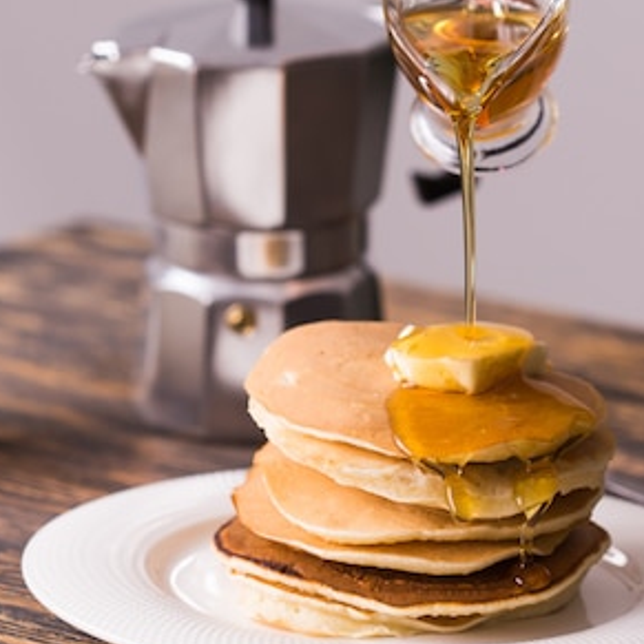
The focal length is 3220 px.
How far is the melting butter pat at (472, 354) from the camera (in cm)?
88.1
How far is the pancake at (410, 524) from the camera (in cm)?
87.2
